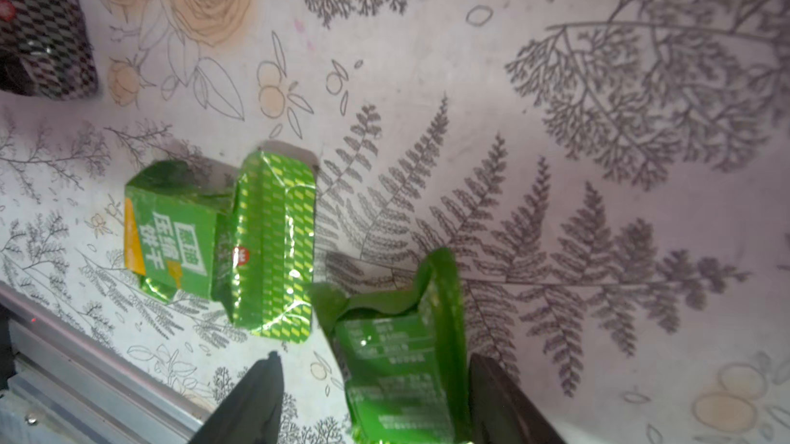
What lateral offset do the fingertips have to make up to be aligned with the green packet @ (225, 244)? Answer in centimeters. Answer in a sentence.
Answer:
The lateral move that lines the hand up with the green packet @ (225, 244) is 5.3 cm left.
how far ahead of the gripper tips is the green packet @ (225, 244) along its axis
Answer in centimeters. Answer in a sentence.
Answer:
The approach-axis offset between the TCP and the green packet @ (225, 244) is 3.3 cm.
